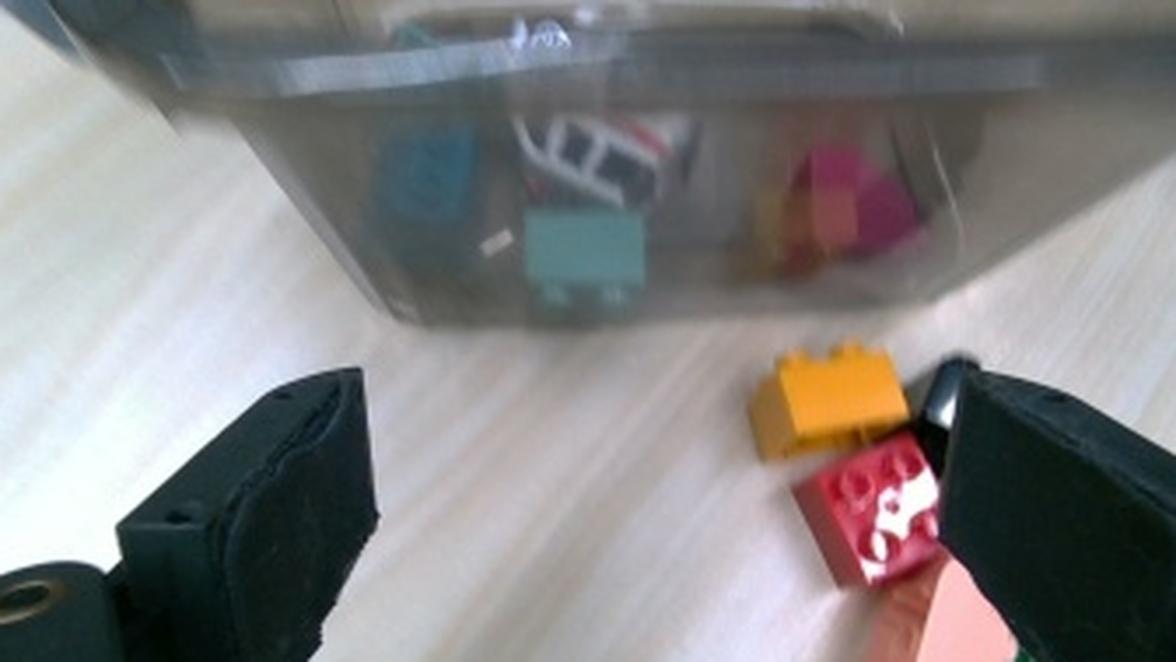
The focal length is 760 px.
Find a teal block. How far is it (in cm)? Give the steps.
Position in the image: (582, 243)
Edge pixels: (526, 257), (645, 257)
Apparent size = 645 - 526 = 119 px
Real size ≈ 2.9 cm
Distance from the camera = focal length * real size / apparent size = 760 * 2.9 / 119 = 18.5 cm
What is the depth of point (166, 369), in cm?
22.0
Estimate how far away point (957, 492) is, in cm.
9.5
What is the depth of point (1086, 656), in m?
0.074
